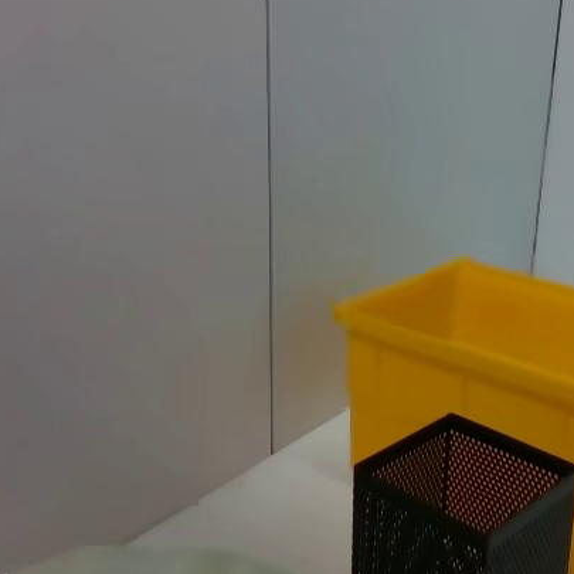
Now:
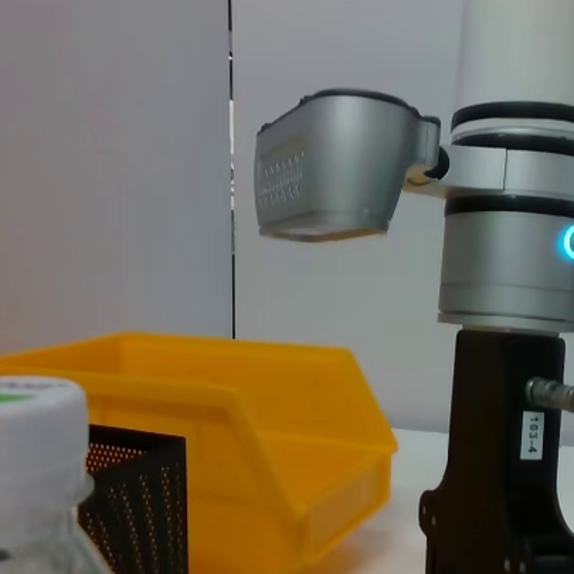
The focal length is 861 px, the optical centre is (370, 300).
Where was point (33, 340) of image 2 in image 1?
[372, 260]
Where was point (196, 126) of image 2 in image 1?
[527, 12]
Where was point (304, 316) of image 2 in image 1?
out of view
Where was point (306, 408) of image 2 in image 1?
out of view
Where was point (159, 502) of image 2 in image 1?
[555, 529]
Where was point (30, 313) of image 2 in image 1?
[371, 235]
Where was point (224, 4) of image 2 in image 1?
out of view
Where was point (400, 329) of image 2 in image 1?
out of view
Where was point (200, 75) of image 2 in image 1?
out of view
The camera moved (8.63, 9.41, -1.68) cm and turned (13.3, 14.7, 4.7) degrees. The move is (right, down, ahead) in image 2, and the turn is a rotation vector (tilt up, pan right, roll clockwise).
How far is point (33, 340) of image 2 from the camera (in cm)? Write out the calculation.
Same point in image 1: (372, 260)
Lens distortion: small
With the camera's turn undone = (372, 260) rotated by (-13.3, -14.7, -4.7) degrees = (149, 474)
Shift in y = 474 - 340 = 134 px
Pixels from centre = 474 - 300 = 174 px
Depth = (focal length × move down - pixels from centre × move ahead) / shift = (861 × 9.41 - 174 × (-1.68)) / 134 = (8102.01 - (-292.32)) / 134 = 8394.33 / 134 = 62.6 cm
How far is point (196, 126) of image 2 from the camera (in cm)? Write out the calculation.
Same point in image 1: (527, 12)
Lens distortion: small
With the camera's turn undone = (527, 12) rotated by (-13.3, -14.7, -4.7) degrees = (287, 222)
Shift in y = 222 - 126 = 96 px
Pixels from centre = 222 - 300 = -78 px
Depth = (focal length × move down - pixels from centre × move ahead) / shift = (861 × 9.41 - (-78) × (-1.68)) / 96 = (8102.01 - 131.04) / 96 = 7970.97 / 96 = 83.0 cm
